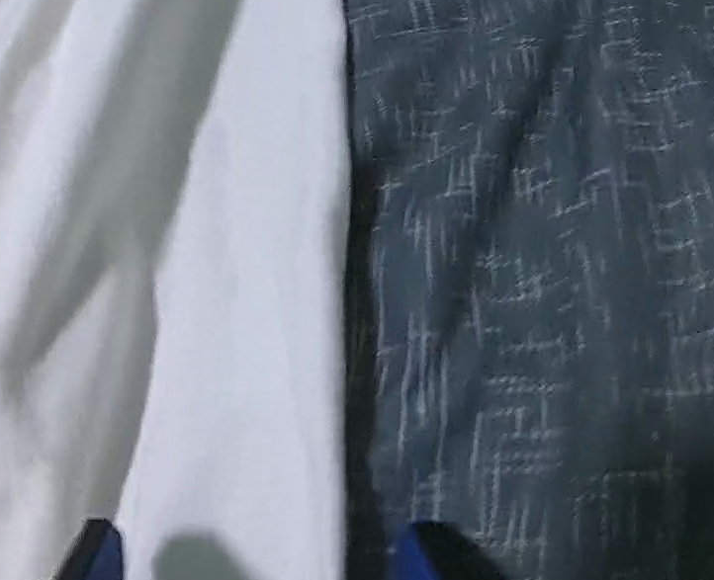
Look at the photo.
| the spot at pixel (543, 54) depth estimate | 6 inches |
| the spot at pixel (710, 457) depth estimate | 4 inches |
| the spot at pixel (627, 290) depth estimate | 5 inches |
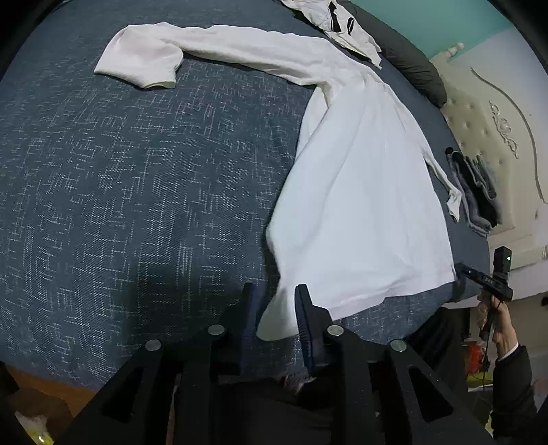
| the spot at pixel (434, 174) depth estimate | 19 inches |
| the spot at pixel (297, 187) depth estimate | 8 inches |
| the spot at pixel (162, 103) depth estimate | 6 inches |
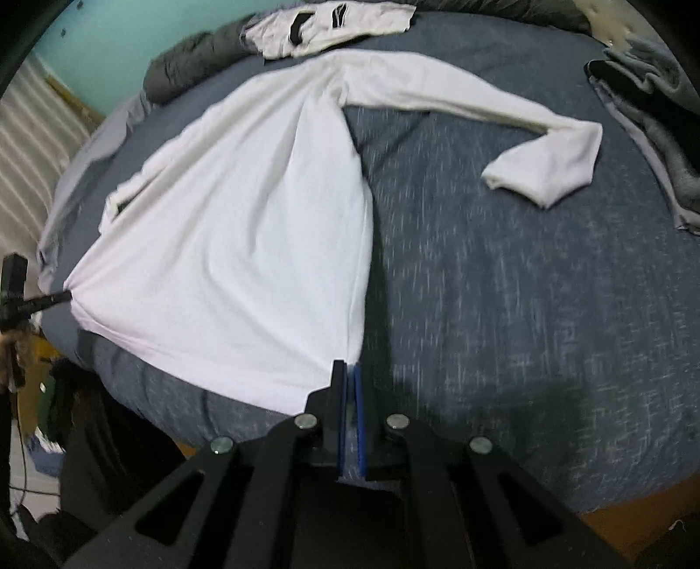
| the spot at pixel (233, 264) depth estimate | 9 inches |
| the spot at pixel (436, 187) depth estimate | 8 inches |
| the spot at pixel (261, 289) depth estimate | 8 inches |
